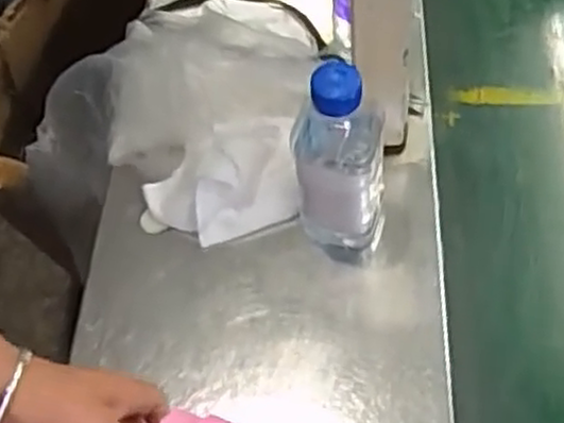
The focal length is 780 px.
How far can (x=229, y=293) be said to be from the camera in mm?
586

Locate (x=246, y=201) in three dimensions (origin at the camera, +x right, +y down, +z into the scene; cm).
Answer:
(-2.6, -0.9, 61.2)

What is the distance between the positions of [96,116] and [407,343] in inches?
14.94

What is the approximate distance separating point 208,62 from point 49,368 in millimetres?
293

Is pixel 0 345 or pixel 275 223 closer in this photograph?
pixel 0 345

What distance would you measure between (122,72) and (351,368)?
0.335 meters

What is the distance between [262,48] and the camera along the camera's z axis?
65.6cm

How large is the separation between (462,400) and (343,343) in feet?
0.301

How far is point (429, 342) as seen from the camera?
0.547 meters

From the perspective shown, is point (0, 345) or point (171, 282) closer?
point (0, 345)

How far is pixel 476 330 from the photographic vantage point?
0.588 meters

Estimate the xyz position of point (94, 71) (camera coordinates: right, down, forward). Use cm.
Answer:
(-17.4, -13.2, 74.2)

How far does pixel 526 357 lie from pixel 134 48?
428 mm

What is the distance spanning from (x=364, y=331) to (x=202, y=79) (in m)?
0.243

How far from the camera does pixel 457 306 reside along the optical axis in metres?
0.602

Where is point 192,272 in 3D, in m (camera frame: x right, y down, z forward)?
(-0.066, 0.045, 0.600)

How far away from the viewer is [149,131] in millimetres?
663

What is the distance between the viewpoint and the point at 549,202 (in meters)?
0.618

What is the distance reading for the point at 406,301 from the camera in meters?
0.563

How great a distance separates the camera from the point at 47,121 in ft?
2.693
